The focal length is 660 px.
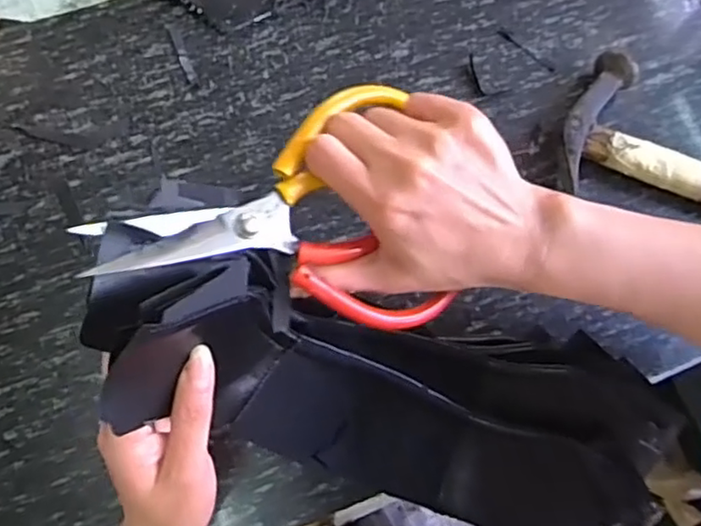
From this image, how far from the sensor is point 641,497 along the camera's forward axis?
1.306 ft

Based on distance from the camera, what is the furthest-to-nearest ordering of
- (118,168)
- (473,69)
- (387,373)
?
1. (473,69)
2. (118,168)
3. (387,373)

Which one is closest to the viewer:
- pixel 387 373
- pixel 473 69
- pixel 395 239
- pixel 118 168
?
pixel 395 239

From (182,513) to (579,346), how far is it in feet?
0.84

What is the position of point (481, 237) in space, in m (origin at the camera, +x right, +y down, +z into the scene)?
(0.063, -0.012, 0.317)

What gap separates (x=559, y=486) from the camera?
15.77 inches

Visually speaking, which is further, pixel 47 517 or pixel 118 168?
pixel 118 168

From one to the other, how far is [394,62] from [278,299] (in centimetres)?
25.0

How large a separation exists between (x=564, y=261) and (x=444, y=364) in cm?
10.8

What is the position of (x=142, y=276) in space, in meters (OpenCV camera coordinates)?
(-0.092, 0.006, 0.284)

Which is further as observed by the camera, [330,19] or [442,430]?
[330,19]

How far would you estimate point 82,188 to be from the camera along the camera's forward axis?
451mm

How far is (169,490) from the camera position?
0.30 metres

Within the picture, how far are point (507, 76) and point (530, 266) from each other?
233 millimetres

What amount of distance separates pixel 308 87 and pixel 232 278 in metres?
0.24

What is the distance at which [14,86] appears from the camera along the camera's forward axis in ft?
1.52

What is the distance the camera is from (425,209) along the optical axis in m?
0.31

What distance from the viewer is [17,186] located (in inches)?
17.60

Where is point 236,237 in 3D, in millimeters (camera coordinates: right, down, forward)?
(-53, -12, 302)

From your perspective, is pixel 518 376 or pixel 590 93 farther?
pixel 590 93

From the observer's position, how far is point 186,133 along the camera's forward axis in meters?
0.47

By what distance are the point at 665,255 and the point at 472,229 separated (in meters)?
0.10

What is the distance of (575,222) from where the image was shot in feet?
1.07
